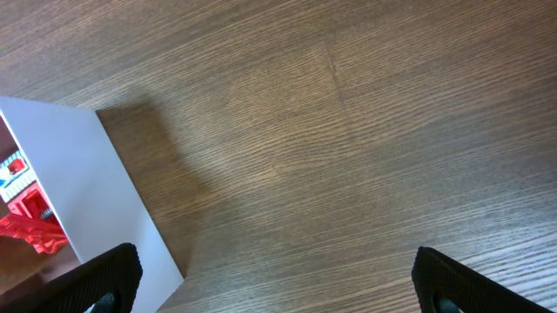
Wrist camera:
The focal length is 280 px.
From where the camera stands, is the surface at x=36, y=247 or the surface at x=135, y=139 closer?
That's the surface at x=36, y=247.
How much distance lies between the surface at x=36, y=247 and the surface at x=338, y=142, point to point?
My estimate is 26 centimeters.
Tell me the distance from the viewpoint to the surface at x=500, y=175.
Close to 24 centimeters.
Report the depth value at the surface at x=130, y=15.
It's about 27 centimeters away.
